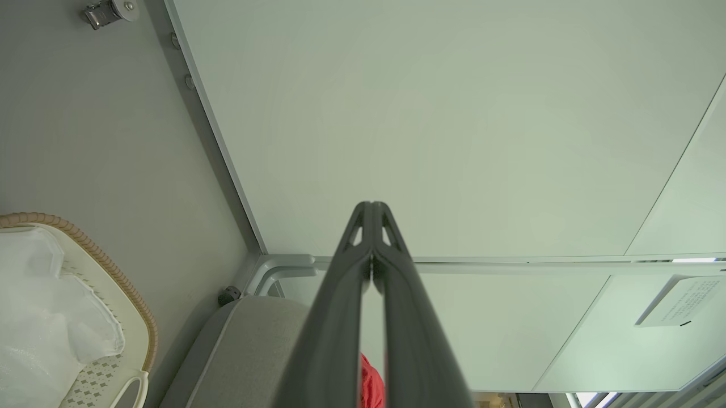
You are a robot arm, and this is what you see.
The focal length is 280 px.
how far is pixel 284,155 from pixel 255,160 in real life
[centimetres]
8.8 cm

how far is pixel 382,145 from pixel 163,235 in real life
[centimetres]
58.9 cm

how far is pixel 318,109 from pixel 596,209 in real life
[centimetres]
84.3 cm

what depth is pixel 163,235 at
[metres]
0.647 m

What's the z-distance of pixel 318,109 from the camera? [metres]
0.694 m

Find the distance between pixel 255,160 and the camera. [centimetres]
78.2 cm

